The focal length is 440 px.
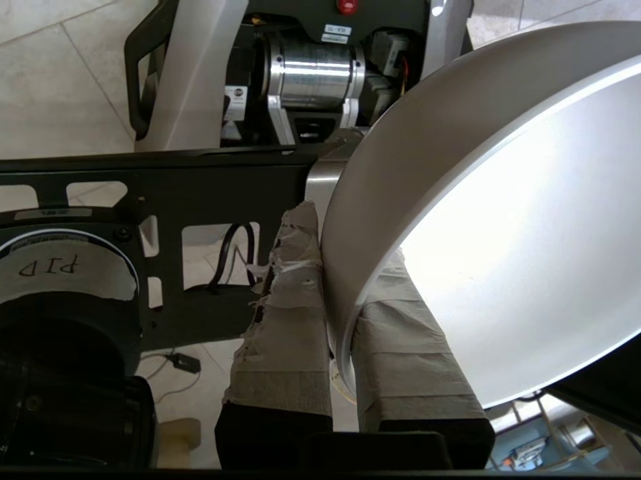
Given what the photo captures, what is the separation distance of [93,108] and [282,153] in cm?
67.7

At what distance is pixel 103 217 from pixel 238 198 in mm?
86

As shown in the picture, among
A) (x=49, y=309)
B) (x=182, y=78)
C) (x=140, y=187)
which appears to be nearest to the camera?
(x=49, y=309)

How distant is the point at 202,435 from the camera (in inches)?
74.74

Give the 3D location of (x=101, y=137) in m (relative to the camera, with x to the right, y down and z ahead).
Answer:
(-0.446, -0.209, 0.858)

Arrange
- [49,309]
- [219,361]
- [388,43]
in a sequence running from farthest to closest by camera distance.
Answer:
[219,361], [388,43], [49,309]

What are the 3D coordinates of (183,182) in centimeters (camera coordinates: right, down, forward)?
(-8.7, -3.7, 27.2)

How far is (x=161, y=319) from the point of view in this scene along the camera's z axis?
0.320 meters

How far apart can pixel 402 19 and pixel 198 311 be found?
0.527 metres

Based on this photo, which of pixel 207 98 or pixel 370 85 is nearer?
pixel 207 98

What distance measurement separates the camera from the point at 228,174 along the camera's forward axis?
0.281m

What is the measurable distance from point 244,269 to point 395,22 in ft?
1.571

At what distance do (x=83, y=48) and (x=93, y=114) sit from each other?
0.418 feet

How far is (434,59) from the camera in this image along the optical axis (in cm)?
69.4

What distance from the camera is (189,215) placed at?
0.937 ft

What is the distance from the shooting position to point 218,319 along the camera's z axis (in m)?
0.337

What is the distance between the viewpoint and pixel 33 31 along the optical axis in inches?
27.03

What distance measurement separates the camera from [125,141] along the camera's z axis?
2.892ft

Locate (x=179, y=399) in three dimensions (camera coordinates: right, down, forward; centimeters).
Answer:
(-54.2, 61.2, 162.6)

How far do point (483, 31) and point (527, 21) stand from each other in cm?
12.7

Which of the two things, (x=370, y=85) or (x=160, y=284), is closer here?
(x=160, y=284)

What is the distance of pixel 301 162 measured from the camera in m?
0.299

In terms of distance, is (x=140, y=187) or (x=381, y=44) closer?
(x=140, y=187)
